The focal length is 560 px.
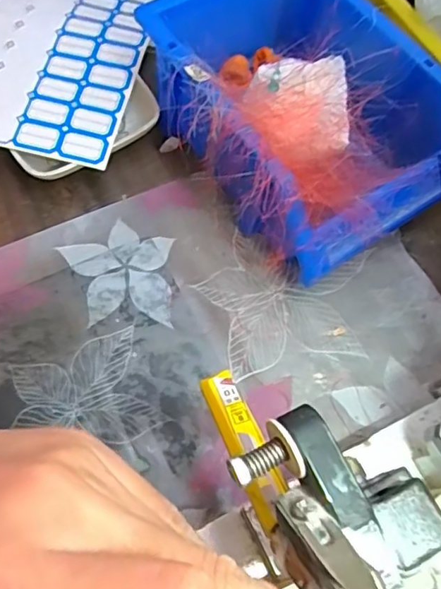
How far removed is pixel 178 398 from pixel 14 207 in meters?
0.16

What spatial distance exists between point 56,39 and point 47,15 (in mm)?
29

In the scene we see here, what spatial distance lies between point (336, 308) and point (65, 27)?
0.868ft

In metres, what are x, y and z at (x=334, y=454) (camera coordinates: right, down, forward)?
(0.034, 0.047, 0.169)

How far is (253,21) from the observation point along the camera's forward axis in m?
0.37

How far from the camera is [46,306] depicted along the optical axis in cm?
32.0

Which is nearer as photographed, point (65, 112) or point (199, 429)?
point (199, 429)

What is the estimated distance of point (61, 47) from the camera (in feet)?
1.20

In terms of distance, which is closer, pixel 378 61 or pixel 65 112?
pixel 378 61

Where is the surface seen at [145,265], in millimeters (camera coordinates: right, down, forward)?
(-46, -18, 335)

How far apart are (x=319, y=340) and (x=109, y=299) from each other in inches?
4.94

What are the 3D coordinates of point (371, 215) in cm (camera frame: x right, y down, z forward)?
(8.4, -4.4, 31.8)

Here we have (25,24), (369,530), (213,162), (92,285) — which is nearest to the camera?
(369,530)

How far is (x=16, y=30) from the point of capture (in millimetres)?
371

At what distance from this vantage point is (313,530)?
0.542 ft

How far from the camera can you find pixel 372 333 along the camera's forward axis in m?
0.34

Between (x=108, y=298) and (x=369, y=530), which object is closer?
(x=369, y=530)

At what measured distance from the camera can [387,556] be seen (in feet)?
0.54

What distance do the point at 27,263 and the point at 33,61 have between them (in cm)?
13.9

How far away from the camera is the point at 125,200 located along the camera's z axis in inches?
13.91

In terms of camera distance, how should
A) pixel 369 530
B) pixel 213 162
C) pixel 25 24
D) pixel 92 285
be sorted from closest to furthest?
pixel 369 530 → pixel 213 162 → pixel 92 285 → pixel 25 24

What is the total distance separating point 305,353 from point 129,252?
0.12 meters

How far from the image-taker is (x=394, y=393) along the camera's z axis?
31.8 centimetres
